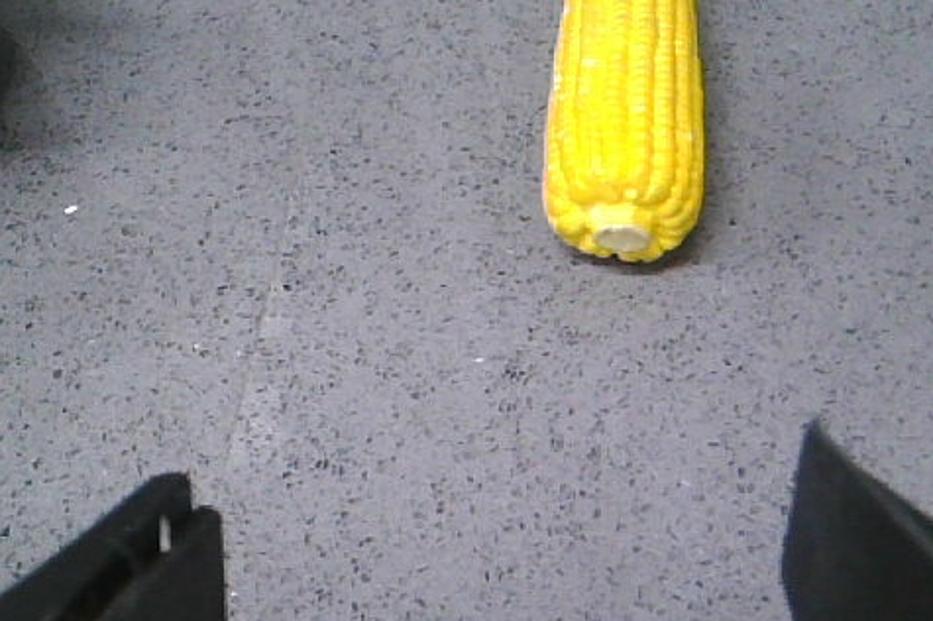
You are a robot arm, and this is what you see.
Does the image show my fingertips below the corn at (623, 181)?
yes
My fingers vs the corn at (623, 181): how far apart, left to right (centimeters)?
right by 3.9 centimeters
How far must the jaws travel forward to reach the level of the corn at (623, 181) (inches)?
7.2 inches
